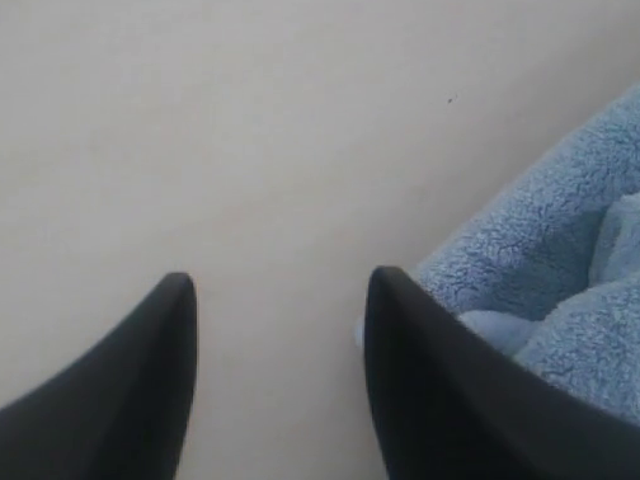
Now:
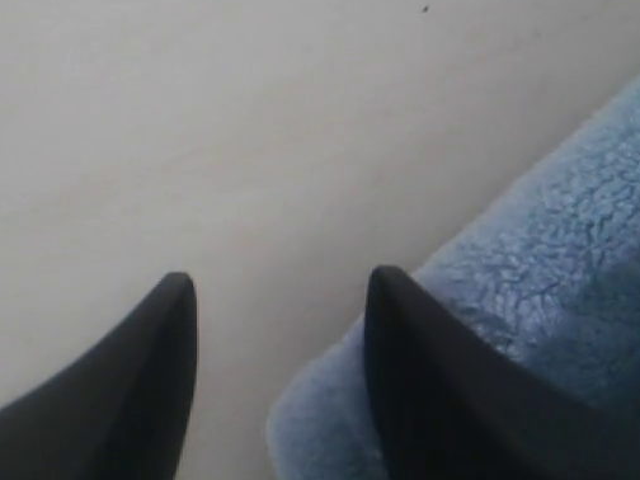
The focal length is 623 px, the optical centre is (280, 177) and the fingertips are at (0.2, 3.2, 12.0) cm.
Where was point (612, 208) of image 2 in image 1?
[552, 199]
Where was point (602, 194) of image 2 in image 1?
[547, 192]
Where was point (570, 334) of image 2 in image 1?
[530, 272]
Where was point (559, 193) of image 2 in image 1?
[523, 192]
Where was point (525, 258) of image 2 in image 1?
[504, 225]
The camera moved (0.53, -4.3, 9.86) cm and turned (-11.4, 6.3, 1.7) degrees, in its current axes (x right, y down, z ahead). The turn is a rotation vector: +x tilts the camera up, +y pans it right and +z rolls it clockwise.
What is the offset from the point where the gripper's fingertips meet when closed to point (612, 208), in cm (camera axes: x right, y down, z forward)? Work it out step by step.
In image 1: (552, 199)
Lens distortion: small
Corrected for the turn = (552, 199) rotated by (11.4, -6.3, -1.7) degrees = (476, 69)
Shift in y = 69 - 208 = -139 px
Pixels from centre = 69 - 177 = -108 px
Depth = (focal length × move down - pixels from centre × move ahead) / shift = (623 × (-4.3) - (-108) × 9.86) / (-139) = (-2678.9 - (-1064.88)) / (-139) = -1614.02 / (-139) = 11.6 cm
Right of the camera = (x - centre x) × depth / focal length = (612 - 280) × 11.6 / 623 = 6.2 cm
Down from the camera = (y - centre y) × depth / focal length = (208 - 177) × 11.6 / 623 = 0.6 cm
Offset = (right, down, depth) - fingertips = (6.2, 0.6, 11.6) - (0.2, 3.2, 12.0) = (6.0, -2.6, -0.4) cm
Between the fingers? no
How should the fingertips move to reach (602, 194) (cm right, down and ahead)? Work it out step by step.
In image 1: (547, 192)
Lens distortion: small
Corrected for the turn = (547, 192) rotated by (11.4, -6.3, -1.7) degrees = (471, 62)
Shift in y = 62 - 194 = -132 px
Pixels from centre = 62 - 177 = -115 px
Depth = (focal length × move down - pixels from centre × move ahead) / shift = (623 × (-4.3) - (-115) × 9.86) / (-132) = (-2678.9 - (-1133.9)) / (-132) = -1545 / (-132) = 11.7 cm
Right of the camera = (x - centre x) × depth / focal length = (602 - 280) × 11.7 / 623 = 6.0 cm
Down from the camera = (y - centre y) × depth / focal length = (194 - 177) × 11.7 / 623 = 0.3 cm
Offset = (right, down, depth) - fingertips = (6.0, 0.3, 11.7) - (0.2, 3.2, 12.0) = (5.8, -2.9, -0.3) cm
Between the fingers? no
